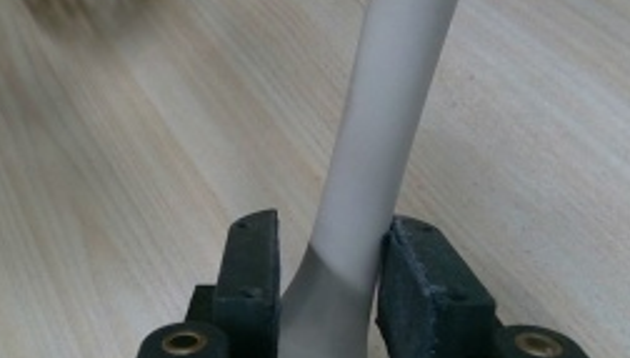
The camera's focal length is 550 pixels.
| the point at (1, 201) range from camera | 173 millimetres |
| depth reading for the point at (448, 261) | 83 millimetres |
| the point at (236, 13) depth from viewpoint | 185 millimetres |
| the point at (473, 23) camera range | 166 millimetres |
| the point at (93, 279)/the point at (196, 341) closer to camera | The point at (196, 341) |
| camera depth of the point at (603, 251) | 133 millimetres |
